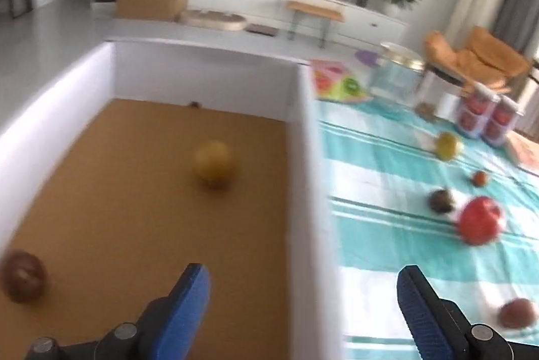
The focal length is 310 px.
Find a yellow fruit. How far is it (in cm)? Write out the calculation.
Pixel: (214, 164)
Edges: (214, 140), (214, 190)
Size in pixels = 190 − 140 = 50 px
Real size ≈ 5.3 cm
Depth = focal length × real size / size in pixels = 310 × 5.3 / 50 = 32.9 cm
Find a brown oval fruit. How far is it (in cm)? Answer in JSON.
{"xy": [518, 312], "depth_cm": 27.2}
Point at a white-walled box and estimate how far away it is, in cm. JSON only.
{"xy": [305, 165], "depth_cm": 26.7}
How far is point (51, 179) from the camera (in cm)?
26.9
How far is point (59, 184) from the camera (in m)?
0.27
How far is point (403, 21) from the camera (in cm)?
257.1
